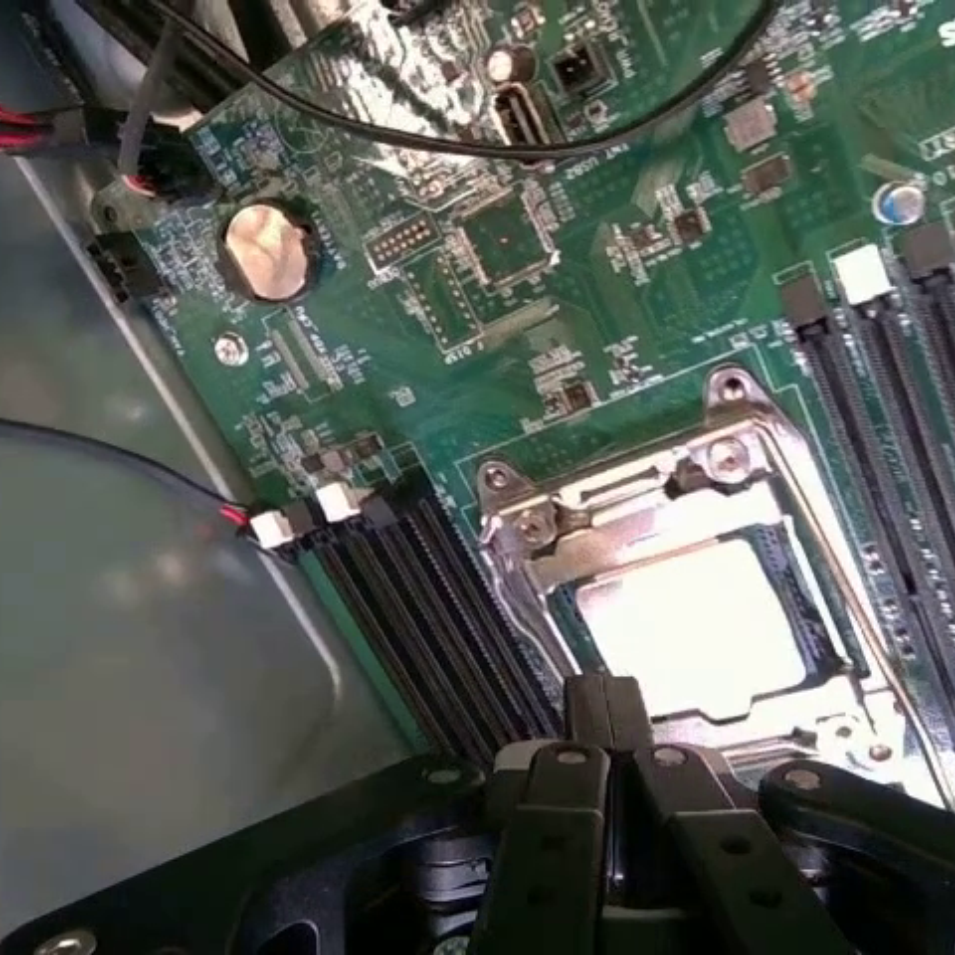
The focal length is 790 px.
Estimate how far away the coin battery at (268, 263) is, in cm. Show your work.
True span ~ 2.1 cm
Edge pixels: (268, 199), (268, 301)
Apparent span = 301 - 199 = 102 px
Depth = focal length * true span / apparent span = 790 * 2.1 / 102 = 16.3 cm
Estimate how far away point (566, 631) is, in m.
0.190
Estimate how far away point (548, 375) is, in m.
0.169
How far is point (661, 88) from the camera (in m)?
0.141
